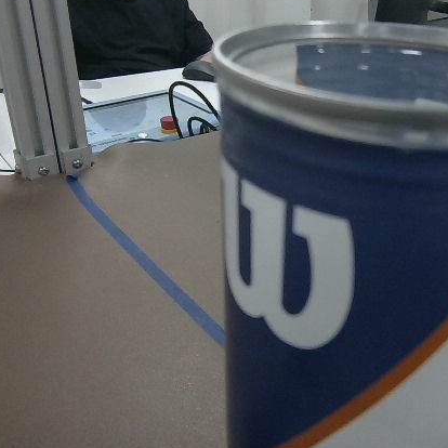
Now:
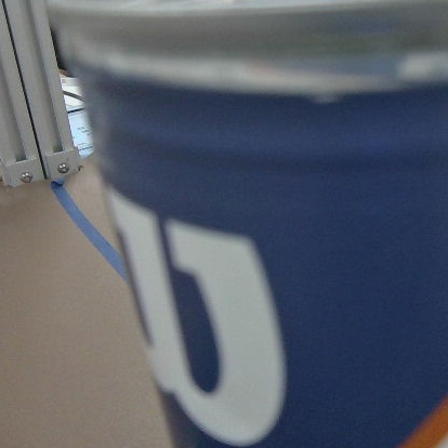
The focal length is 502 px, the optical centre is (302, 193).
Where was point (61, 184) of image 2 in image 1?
[75, 178]
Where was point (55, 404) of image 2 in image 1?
[86, 362]
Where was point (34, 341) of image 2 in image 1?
[63, 312]
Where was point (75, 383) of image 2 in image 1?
[102, 346]
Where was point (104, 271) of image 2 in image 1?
[121, 255]
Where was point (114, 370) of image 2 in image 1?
[135, 337]
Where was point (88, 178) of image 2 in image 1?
[99, 173]
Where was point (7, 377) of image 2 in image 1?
[41, 340]
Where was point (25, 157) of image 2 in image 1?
[43, 152]
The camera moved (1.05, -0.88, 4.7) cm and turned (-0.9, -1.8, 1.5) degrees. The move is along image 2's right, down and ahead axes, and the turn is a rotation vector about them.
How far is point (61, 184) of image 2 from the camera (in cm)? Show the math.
Same point in image 1: (75, 178)
Lens distortion: small
Corrected for the turn = (75, 178) rotated by (0.9, 1.8, -1.5) degrees = (93, 176)
Parallax in x = 93 − 61 = 32 px
Pixels from centre = 93 − 302 = -209 px
Depth = (focal length × move right − pixels from centre × move ahead) / parallax = (502 × 1.05 − (-209) × 4.7) / 32 = (527.1 − (-982.3)) / 32 = 1509.4 / 32 = 47.2 cm
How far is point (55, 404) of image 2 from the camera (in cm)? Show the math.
Same point in image 1: (86, 362)
Lens distortion: small
Corrected for the turn = (86, 362) rotated by (0.9, 1.8, -1.5) degrees = (110, 356)
Parallax in x = 110 − 55 = 55 px
Pixels from centre = 110 − 302 = -192 px
Depth = (focal length × move right − pixels from centre × move ahead) / parallax = (502 × 1.05 − (-192) × 4.7) / 55 = (527.1 − (-902.4)) / 55 = 1429.5 / 55 = 26.0 cm
